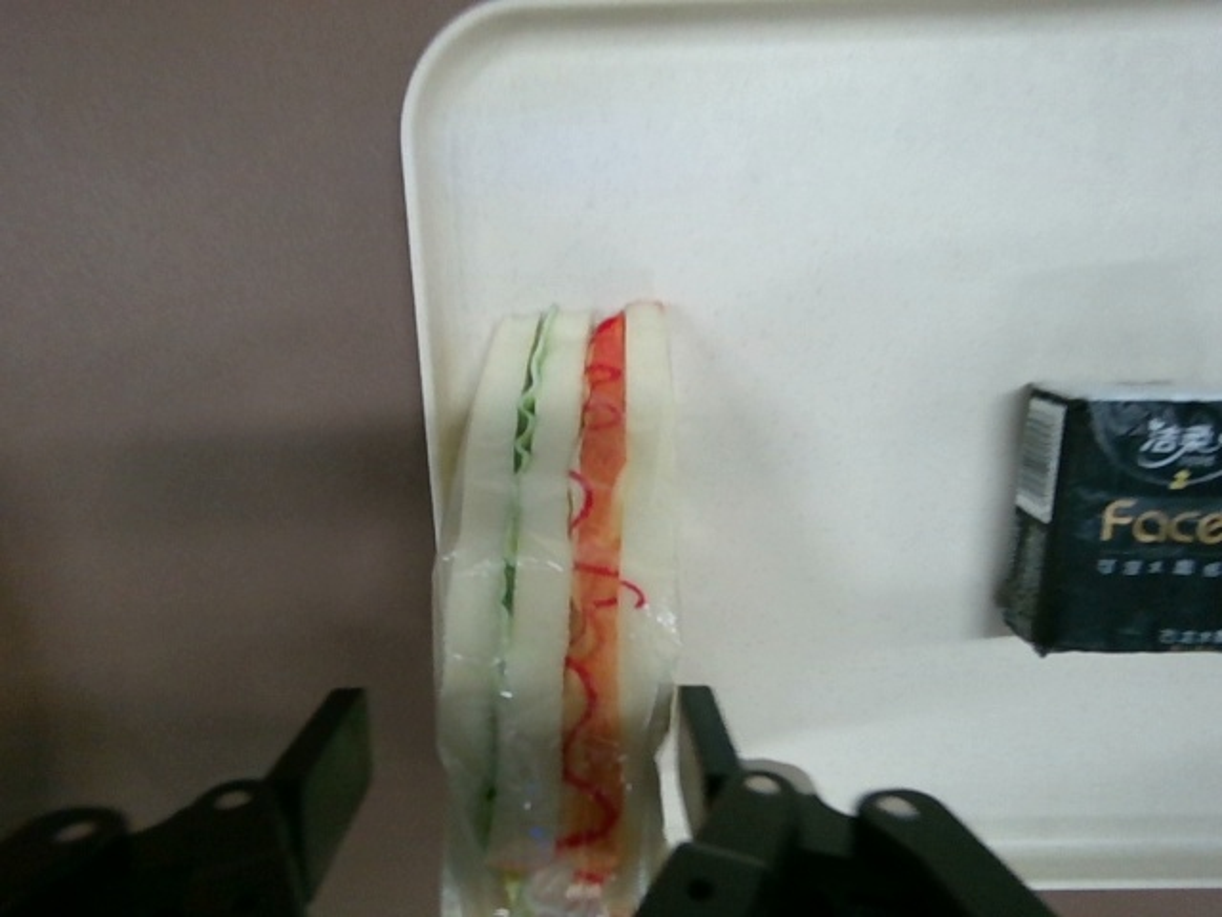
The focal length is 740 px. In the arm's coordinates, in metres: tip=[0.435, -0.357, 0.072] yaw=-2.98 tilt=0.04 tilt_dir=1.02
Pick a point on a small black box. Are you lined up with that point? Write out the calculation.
Small black box: pixel (1117, 505)
Going straight down, the gripper lands at: (561, 705)
Gap right in the image ≈ 0.143 m
Gap up in the image ≈ 0.034 m
Image right, in the arm's axes = (cos(yaw), sin(yaw)) = (cos(-2.98), sin(-2.98)) = (-0.987, -0.161)
Image up, in the arm's axes = (-sin(yaw), cos(yaw)) = (0.161, -0.987)
Move = gap right * image right + gap up * image up = 0.143 * (-0.987, -0.161) + 0.034 * (0.161, -0.987) = (-0.136, -0.057) m
New position = tip + move = (0.435, -0.357) + (-0.136, -0.057) = (0.299, -0.414) m
Length of the move = sqrt((-0.136)^2 + (-0.057)^2) = 0.147 m
Lined up (within 0.02 m)? 0.147 >= 0.02, so no
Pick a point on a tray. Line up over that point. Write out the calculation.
Tray: pixel (898, 211)
Going straight down, the gripper lands at: (561, 705)
Gap right in the image ≈ 0.090 m
Gap up in the image ≈ 0.111 m
Image right, in the arm's axes = (cos(yaw), sin(yaw)) = (cos(-2.98), sin(-2.98)) = (-0.987, -0.161)
Image up, in the arm's axes = (-sin(yaw), cos(yaw)) = (0.161, -0.987)
Move = gap right * image right + gap up * image up = 0.090 * (-0.987, -0.161) + 0.111 * (0.161, -0.987) = (-0.071, -0.124) m
New position = tip + move = (0.435, -0.357) + (-0.071, -0.124) = (0.364, -0.481) m
Length of the move = sqrt((-0.071)^2 + (-0.124)^2) = 0.143 m
Lined up before the move (within 0.02 m)? 0.143 >= 0.02, so no
